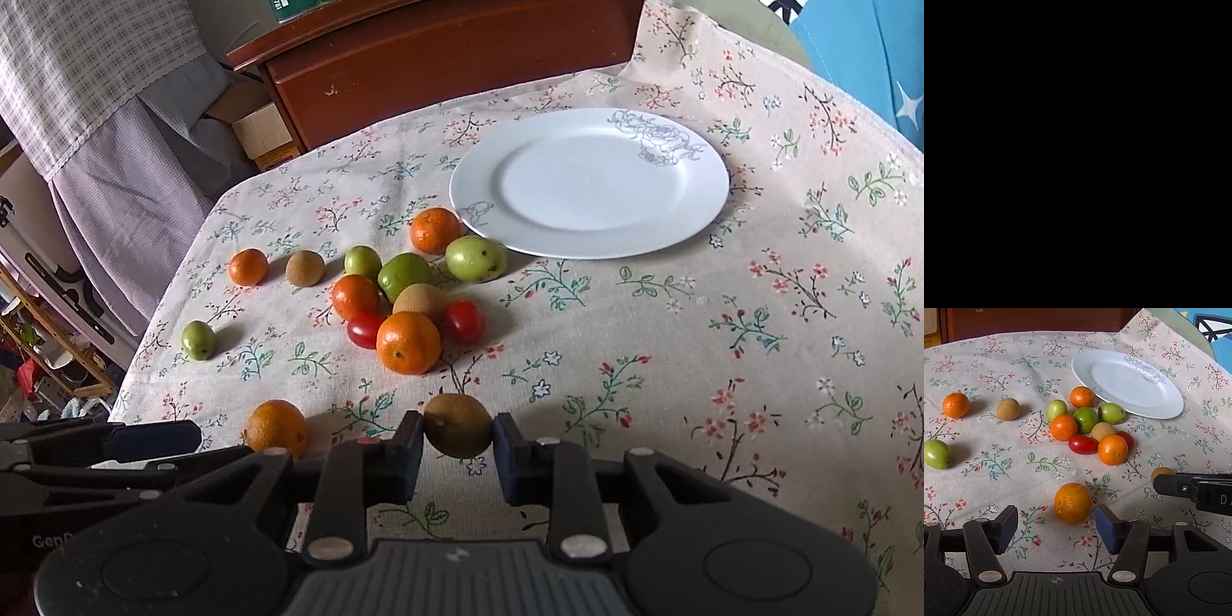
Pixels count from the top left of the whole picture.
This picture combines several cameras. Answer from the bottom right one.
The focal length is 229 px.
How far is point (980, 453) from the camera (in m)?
0.230
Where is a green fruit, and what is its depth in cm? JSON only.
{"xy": [936, 454], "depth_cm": 19.5}
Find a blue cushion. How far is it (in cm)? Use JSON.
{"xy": [1219, 323], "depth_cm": 30.3}
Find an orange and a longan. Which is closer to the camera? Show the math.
Orange: at (1072, 504), depth: about 17.9 cm
Longan: at (1008, 409), depth: about 25.5 cm
Comparison: 17.9 < 25.5
Answer: orange
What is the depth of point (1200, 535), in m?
0.079
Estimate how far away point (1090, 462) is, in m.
0.246
